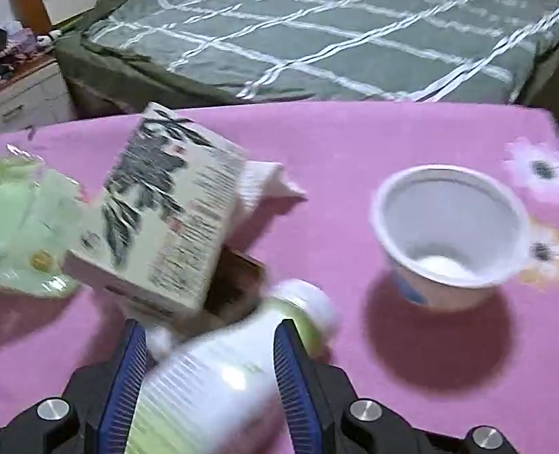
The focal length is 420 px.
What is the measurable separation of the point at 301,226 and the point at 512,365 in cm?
17.1

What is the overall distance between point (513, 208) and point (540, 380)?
0.101m

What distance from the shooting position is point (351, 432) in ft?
0.250

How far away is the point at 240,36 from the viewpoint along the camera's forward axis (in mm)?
1160

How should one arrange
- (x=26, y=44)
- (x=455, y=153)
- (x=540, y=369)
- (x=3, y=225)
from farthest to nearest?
(x=26, y=44) → (x=455, y=153) → (x=3, y=225) → (x=540, y=369)

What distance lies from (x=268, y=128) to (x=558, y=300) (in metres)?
0.281

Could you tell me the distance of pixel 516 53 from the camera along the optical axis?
2.938 feet

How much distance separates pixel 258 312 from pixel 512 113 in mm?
320

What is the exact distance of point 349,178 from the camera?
0.322 m

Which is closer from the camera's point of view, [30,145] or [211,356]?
[211,356]

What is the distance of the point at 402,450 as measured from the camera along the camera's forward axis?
0.068 metres

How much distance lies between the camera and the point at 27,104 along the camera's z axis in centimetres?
161.9

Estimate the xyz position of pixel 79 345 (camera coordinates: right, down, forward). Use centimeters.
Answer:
(-12.7, 7.8, 23.9)

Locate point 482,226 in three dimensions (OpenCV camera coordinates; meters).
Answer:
(0.128, 0.000, 0.237)

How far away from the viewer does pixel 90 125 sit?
1.359 ft

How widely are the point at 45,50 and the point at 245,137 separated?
192.9 centimetres

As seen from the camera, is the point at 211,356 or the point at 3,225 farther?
the point at 3,225

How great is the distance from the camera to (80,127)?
416 mm

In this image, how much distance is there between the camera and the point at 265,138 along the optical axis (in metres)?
0.364

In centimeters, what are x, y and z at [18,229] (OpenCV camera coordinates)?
(-19.1, 0.2, 26.3)

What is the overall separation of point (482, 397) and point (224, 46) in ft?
3.699

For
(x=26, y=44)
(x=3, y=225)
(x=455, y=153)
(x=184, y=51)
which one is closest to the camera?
(x=3, y=225)
